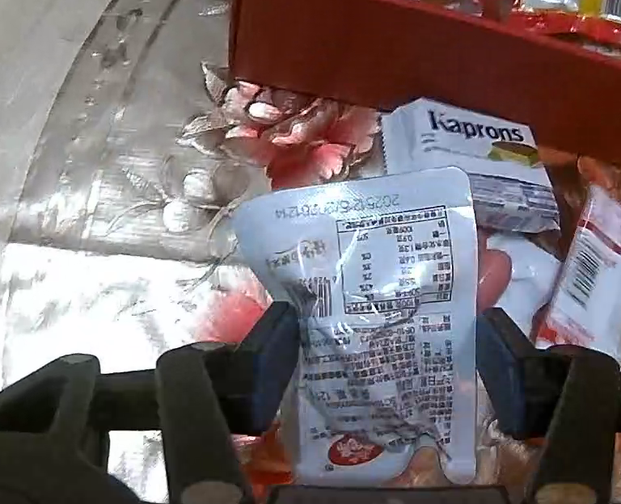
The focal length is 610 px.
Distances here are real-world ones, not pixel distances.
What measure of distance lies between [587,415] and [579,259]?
0.587ft

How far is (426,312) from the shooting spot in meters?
0.14

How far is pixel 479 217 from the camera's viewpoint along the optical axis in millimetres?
243

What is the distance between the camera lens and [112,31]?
27.8cm

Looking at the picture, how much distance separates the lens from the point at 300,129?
27.2cm

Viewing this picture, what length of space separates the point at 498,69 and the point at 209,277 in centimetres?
15.1

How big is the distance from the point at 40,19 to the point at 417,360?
255 millimetres

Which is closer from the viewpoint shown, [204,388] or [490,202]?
[204,388]

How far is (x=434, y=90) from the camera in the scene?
0.866ft

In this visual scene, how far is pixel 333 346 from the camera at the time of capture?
148mm

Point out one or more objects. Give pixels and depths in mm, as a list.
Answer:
- red box [464,71]: 250 mm
- shiny flowered tablecloth [3,200]: 235 mm
- red-and-white packet [606,277]: 242 mm
- silver pouch [375,313]: 145 mm
- sausage pack [500,277]: 244 mm

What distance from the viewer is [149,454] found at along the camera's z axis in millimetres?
212

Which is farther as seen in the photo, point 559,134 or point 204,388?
point 559,134

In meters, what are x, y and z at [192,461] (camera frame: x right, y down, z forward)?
(-0.015, 0.027, 0.073)

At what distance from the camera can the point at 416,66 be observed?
0.25m

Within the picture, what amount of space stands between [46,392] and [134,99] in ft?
0.66

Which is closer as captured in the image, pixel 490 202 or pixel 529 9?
pixel 490 202

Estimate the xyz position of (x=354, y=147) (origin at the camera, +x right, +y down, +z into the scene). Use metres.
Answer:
(0.020, -0.048, 0.272)
